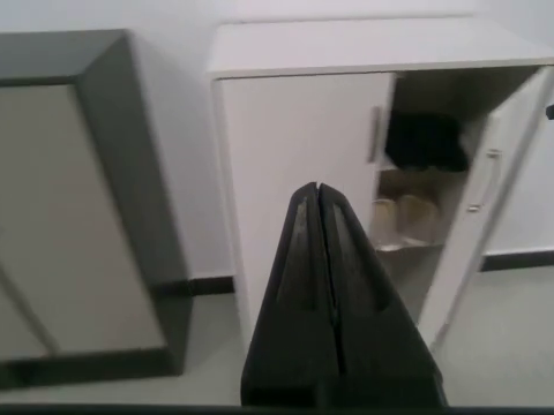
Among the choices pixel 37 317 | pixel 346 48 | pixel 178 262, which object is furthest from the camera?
pixel 178 262

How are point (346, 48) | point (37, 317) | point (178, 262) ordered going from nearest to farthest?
point (346, 48) < point (37, 317) < point (178, 262)

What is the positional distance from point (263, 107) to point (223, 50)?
12.4cm

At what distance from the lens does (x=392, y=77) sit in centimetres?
53.1

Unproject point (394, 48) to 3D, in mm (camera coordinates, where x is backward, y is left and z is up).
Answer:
(-578, -175, 238)

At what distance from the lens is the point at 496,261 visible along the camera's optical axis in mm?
1240

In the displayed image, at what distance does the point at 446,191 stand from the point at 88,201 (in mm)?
735

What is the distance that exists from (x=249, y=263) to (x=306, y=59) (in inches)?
14.96

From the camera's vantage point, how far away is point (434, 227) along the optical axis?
86.7cm

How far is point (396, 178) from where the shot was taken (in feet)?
3.047

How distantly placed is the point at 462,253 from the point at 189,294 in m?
0.743

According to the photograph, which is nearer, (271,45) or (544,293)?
(271,45)

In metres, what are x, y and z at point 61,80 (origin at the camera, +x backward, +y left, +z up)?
(-0.503, 0.276, 0.163)

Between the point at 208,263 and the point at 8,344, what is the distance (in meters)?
0.489

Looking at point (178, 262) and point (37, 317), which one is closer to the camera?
point (37, 317)

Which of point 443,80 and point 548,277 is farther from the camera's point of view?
point 548,277

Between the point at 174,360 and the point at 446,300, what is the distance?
2.150 ft

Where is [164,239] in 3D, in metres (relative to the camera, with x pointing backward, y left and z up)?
(-0.885, 0.257, -0.072)

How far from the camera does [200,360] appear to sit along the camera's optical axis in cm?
102.5

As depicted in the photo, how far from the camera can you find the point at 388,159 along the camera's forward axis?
2.361ft

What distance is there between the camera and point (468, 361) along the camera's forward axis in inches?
40.01

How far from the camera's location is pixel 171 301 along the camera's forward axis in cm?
92.2

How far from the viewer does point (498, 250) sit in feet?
3.996
